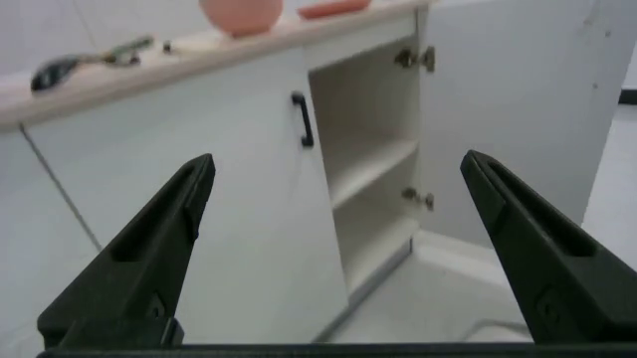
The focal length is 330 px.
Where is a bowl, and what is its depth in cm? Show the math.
Pixel: (244, 18)
Edges: (208, 18), (278, 18)
Apparent span = 278 - 208 = 70 px
Physical span ~ 11.5 cm
Depth = focal length * physical span / apparent span = 330 * 11.5 / 70 = 54.2 cm
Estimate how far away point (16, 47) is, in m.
0.729
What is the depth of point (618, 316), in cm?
6.3
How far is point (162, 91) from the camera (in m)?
0.416
